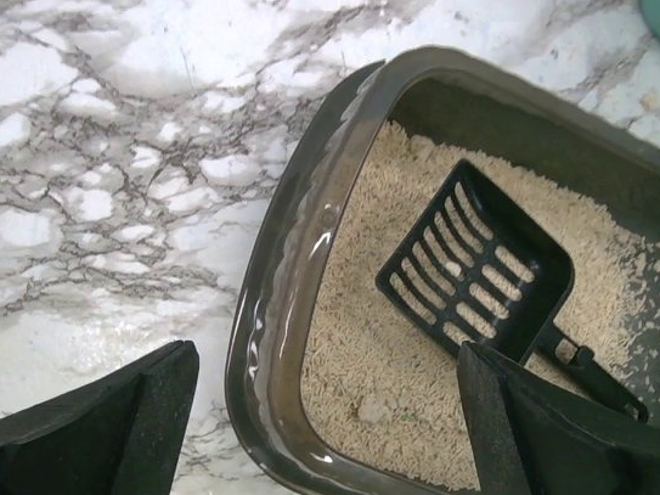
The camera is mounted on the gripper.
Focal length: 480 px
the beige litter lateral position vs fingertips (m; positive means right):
0.03
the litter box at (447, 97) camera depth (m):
0.26
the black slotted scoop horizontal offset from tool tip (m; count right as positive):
0.09
